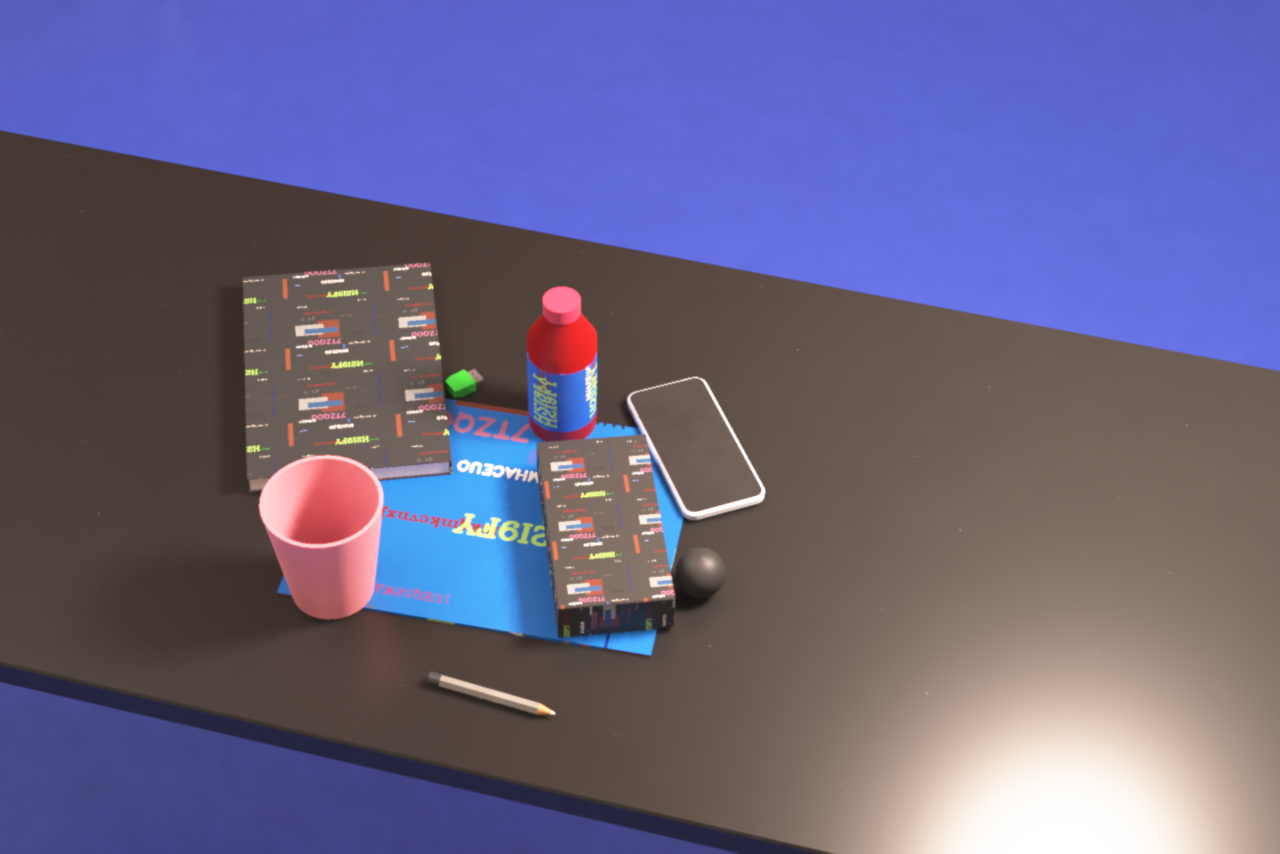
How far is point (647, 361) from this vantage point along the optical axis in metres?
1.852

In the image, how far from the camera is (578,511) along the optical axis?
167.9 cm

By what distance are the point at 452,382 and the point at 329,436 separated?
12.1 cm

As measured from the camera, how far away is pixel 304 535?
5.452ft

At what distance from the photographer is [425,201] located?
119.80 inches

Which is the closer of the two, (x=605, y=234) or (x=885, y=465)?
(x=885, y=465)

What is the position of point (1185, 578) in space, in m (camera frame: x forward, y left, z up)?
(1.697, -0.433, -0.120)

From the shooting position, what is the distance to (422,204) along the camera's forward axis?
119.61 inches

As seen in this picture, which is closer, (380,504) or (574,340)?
(380,504)

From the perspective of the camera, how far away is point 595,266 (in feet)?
6.345

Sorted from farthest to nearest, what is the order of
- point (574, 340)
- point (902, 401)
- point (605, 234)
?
point (605, 234) > point (902, 401) > point (574, 340)

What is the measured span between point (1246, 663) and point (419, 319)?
744 mm

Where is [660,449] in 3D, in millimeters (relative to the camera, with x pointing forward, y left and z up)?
(1765, -17, -19)

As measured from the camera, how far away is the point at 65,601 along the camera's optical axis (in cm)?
165.7

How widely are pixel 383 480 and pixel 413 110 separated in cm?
153.3

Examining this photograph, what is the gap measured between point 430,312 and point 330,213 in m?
0.184

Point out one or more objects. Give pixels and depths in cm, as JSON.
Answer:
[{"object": "cup", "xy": [325, 516], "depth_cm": 166.0}, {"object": "pencil", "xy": [487, 694], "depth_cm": 159.4}]

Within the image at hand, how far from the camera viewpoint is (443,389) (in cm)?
179.7
